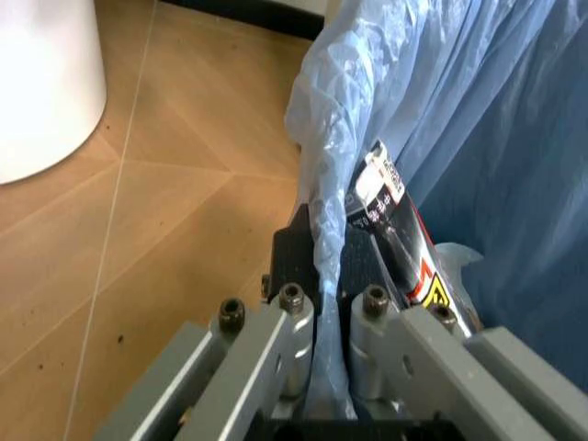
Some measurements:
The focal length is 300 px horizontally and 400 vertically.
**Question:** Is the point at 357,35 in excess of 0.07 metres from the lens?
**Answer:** yes

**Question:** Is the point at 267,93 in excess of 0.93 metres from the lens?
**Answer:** no

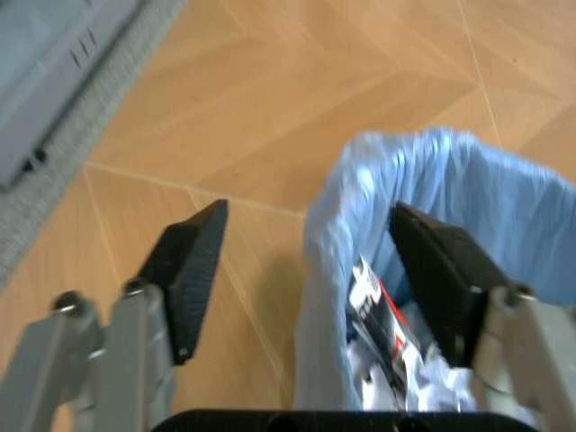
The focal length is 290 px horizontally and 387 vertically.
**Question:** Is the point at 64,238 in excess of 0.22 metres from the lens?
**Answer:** yes

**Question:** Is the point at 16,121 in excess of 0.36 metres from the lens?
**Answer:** yes

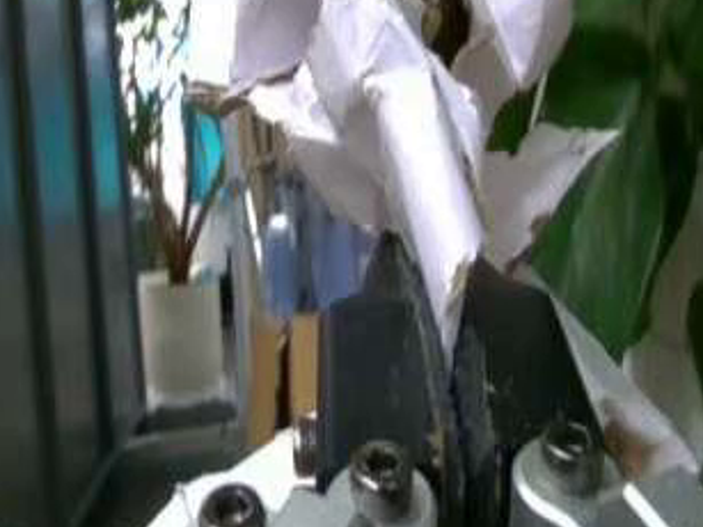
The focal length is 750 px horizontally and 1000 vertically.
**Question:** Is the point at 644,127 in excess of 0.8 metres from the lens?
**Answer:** no

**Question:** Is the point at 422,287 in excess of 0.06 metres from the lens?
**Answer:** yes

